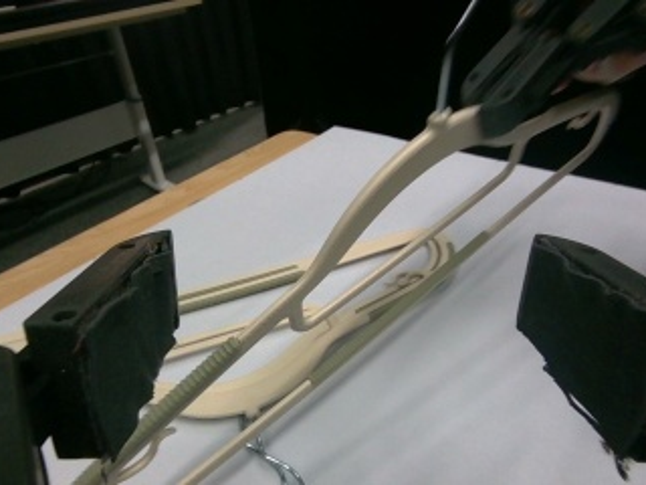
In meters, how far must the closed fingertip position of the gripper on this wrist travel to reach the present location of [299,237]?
0.326

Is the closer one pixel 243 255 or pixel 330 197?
pixel 243 255

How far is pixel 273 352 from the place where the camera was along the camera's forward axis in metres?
0.319

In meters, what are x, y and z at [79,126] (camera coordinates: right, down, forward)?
(-0.919, -0.439, 1.618)

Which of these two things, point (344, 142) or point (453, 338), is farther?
point (344, 142)

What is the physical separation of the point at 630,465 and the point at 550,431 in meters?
0.040

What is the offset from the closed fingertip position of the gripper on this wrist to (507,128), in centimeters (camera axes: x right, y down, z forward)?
(6.8, -5.4, 6.5)

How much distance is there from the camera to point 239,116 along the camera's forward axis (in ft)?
8.663

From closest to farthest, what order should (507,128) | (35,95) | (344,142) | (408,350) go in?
(507,128)
(408,350)
(344,142)
(35,95)

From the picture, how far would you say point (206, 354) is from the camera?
32.2 cm

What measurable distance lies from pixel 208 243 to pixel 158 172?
155.4 centimetres

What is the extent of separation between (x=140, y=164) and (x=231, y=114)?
0.745 metres

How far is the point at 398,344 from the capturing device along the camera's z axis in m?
0.320

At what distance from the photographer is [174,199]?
0.560 meters

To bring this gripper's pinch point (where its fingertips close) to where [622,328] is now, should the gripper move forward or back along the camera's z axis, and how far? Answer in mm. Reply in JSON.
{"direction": "back", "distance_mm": 40}

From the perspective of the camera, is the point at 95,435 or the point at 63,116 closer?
the point at 95,435

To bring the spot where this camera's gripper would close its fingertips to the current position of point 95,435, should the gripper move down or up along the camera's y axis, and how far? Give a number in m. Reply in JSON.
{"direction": "down", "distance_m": 0.023}

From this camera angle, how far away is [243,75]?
8.679ft

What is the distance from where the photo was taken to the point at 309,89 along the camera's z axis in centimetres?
152.4

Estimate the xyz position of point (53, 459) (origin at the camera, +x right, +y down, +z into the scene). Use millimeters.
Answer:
(-164, 132, 259)

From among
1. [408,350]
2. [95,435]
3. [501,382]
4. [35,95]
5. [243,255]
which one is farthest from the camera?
[35,95]

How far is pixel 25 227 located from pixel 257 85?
1594 millimetres

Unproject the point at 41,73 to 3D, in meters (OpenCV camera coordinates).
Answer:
(-1.156, -0.692, 1.749)

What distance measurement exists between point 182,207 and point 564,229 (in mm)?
423

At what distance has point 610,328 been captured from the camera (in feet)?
0.251

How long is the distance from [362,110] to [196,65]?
1371 millimetres

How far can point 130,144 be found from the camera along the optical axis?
7.401 feet
